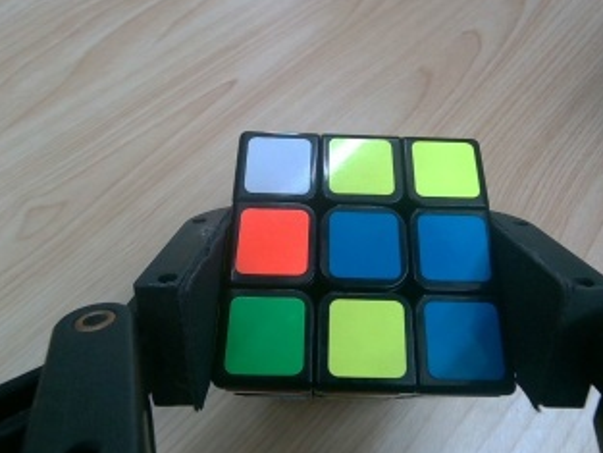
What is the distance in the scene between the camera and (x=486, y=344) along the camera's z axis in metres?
0.083

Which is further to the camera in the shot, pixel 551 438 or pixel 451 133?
pixel 451 133

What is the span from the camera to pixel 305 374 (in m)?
0.082

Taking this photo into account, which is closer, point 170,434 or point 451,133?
point 170,434

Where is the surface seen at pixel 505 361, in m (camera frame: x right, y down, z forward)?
(0.041, 0.027, 0.082)

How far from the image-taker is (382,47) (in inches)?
8.35

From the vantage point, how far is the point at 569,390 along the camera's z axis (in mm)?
73

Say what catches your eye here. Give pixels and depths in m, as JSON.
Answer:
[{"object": "scrambled puzzle cube", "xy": [363, 259], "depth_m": 0.090}]

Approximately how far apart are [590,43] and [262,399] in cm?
24.3

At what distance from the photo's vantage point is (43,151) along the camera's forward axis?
7.12 inches

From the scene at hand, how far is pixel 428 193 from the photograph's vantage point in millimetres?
95

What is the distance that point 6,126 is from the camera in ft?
0.610

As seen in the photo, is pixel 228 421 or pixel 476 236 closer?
pixel 476 236

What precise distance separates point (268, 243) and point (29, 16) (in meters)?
0.211

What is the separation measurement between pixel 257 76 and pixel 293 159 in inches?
4.61

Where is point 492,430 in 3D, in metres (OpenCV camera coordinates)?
(0.064, 0.068, 0.137)

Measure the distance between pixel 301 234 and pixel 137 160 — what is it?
4.52 inches

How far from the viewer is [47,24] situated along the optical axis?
0.701 feet
